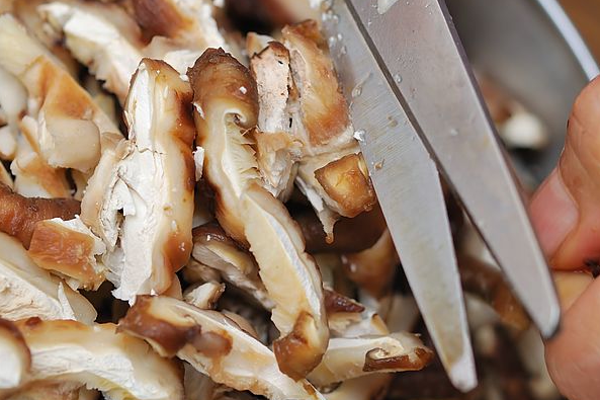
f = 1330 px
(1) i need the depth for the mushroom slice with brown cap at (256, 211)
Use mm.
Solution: 210 mm.
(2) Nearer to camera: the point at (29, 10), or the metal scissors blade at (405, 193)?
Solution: The metal scissors blade at (405, 193).
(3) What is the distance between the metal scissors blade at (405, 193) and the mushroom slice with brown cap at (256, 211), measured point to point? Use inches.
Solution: 0.9 in.
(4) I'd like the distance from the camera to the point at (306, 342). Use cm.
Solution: 20.5 cm.
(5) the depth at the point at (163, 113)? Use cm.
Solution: 21.4 cm.
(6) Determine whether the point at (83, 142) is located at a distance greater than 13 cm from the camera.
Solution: Yes.
